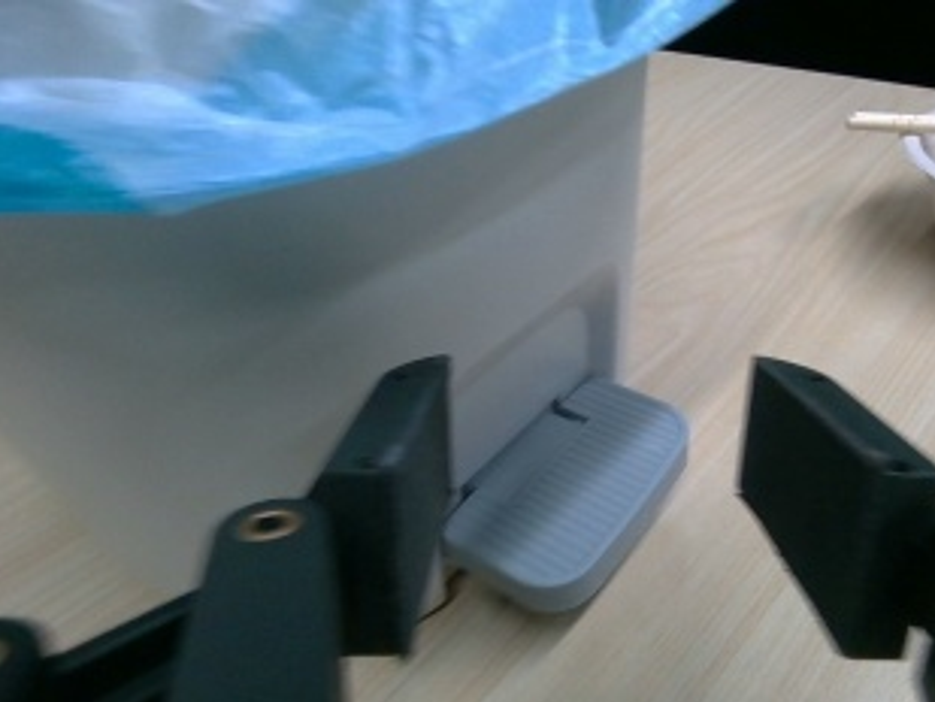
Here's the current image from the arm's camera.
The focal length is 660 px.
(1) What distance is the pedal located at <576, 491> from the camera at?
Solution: approx. 16 cm
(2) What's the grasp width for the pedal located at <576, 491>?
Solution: approx. 4 cm
